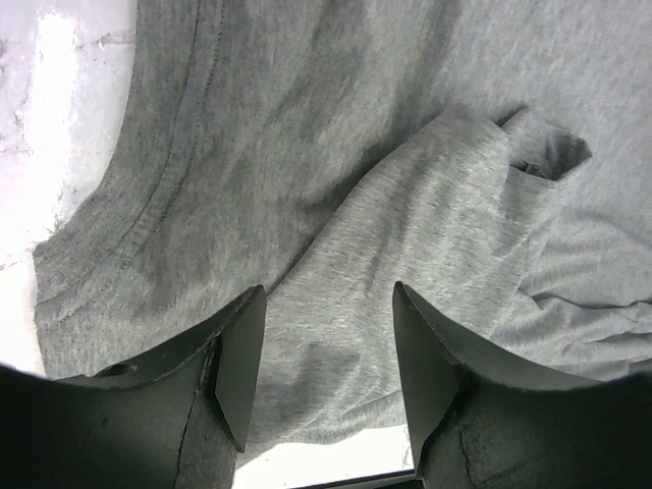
What depth would a depth sensor at the camera report for the surface at (417, 189)?

Estimated at 182 millimetres.

What depth would a depth sensor at the camera report for the surface at (237, 397)?

Estimated at 104 millimetres.

What depth would a depth sensor at the camera report for the surface at (203, 138)?

Estimated at 153 millimetres.

What depth would a depth sensor at the camera report for the surface at (47, 321)?

Estimated at 161 millimetres.

What depth would a depth sensor at the camera report for the surface at (378, 50)?

Estimated at 165 millimetres.

